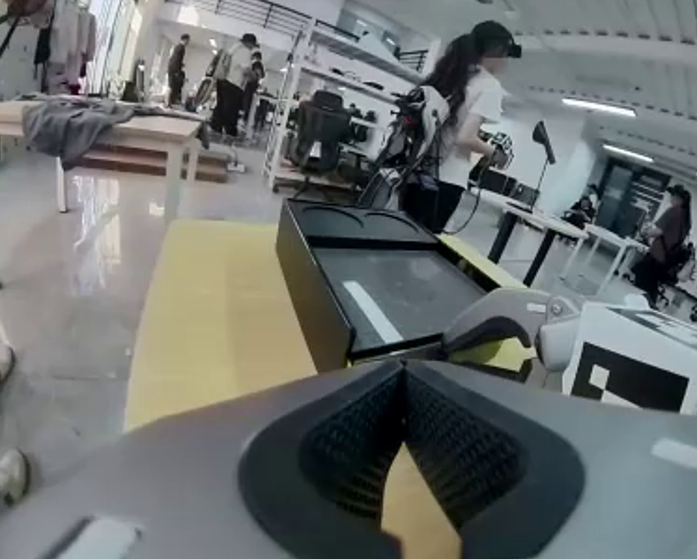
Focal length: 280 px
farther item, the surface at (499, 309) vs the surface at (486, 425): The surface at (499, 309).
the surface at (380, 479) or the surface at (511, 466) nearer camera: The surface at (511, 466).
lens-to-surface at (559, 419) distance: 6.0 cm.
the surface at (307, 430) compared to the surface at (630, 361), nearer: The surface at (307, 430).
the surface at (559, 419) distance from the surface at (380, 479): 7.0 cm.
